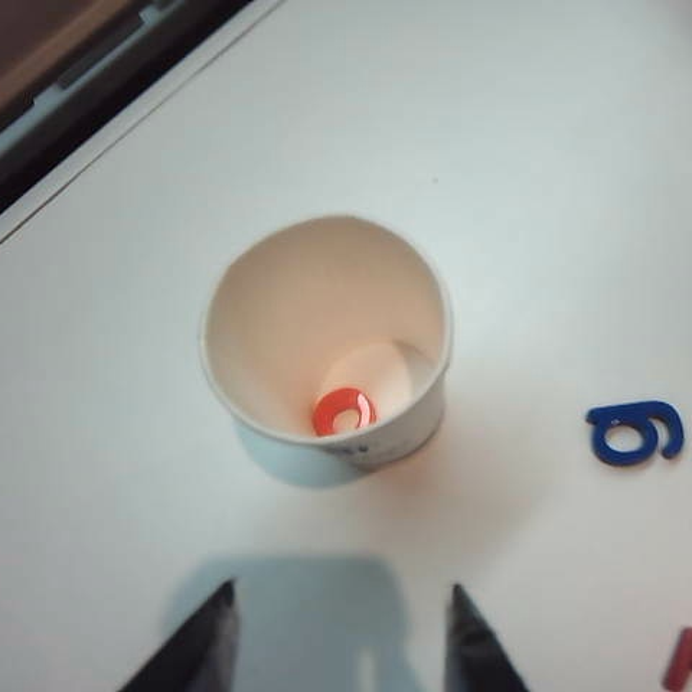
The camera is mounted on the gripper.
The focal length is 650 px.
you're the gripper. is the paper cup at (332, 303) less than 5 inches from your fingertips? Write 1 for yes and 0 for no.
0

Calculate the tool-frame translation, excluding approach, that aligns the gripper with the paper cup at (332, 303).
left: 0.7 inches, then down: 0.8 inches

